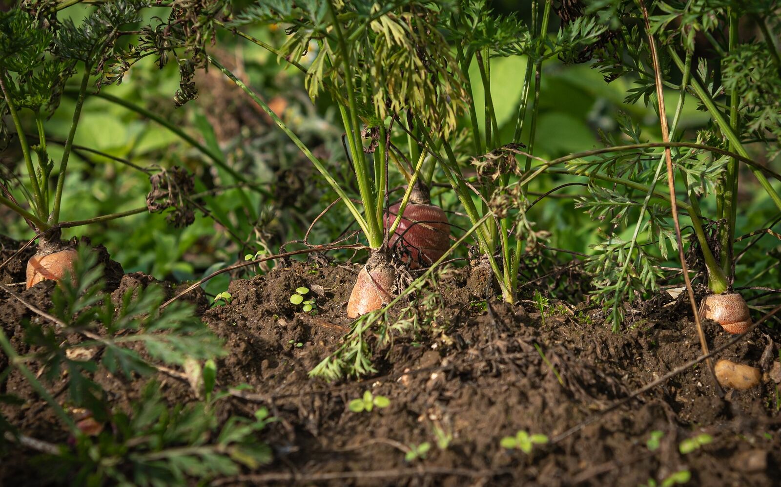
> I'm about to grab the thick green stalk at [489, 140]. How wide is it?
8 millimetres.
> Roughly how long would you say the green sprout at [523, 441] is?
28 millimetres.
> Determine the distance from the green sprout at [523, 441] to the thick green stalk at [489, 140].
242 millimetres.
